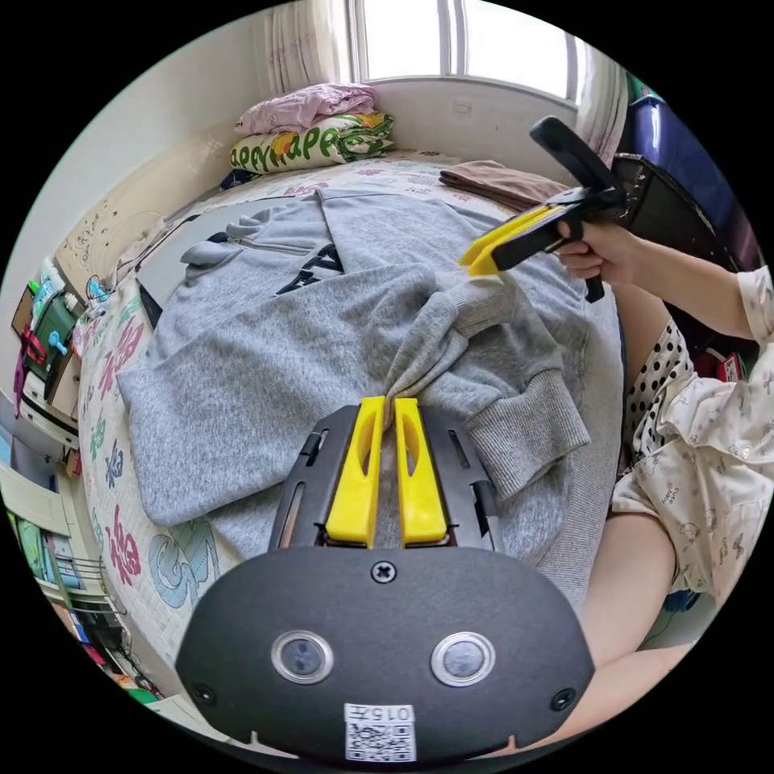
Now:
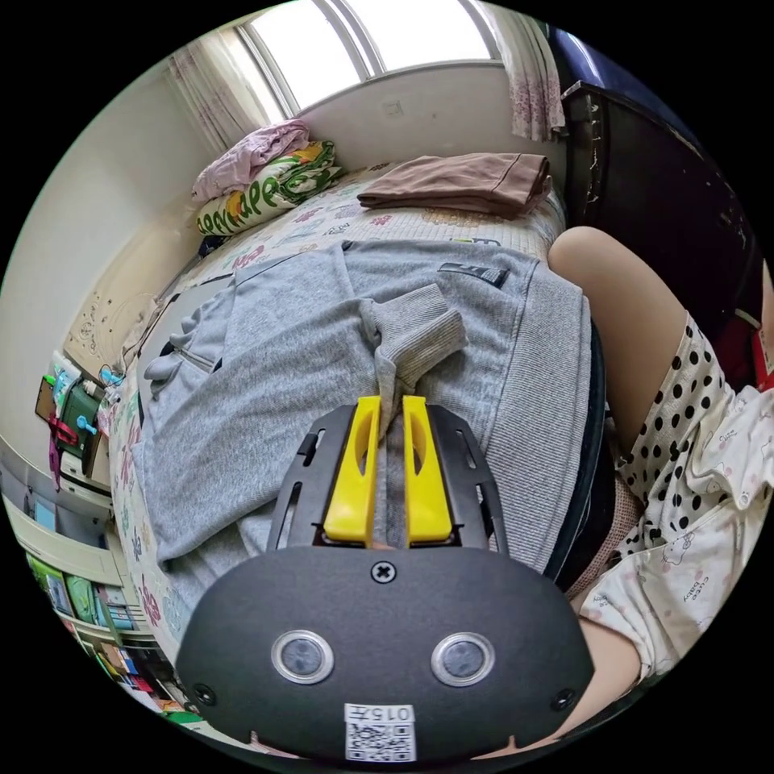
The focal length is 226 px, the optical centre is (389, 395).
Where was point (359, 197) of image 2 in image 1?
[442, 173]
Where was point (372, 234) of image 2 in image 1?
[458, 204]
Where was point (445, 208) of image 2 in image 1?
[514, 208]
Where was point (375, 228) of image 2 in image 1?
[459, 201]
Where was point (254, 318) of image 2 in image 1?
[368, 224]
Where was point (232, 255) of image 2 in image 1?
[276, 186]
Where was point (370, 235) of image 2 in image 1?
[458, 205]
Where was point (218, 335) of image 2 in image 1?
[308, 230]
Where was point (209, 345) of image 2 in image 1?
[294, 236]
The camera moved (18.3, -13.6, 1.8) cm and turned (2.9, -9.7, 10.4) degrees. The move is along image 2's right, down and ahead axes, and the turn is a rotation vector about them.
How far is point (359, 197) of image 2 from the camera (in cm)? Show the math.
Same point in image 1: (442, 173)
Lens distortion: too large to triangulate
Depth by eye ≈ 42.6 cm
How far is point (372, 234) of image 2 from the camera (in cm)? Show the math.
Same point in image 1: (458, 204)
Lens distortion: too large to triangulate
Depth by eye ≈ 37.9 cm
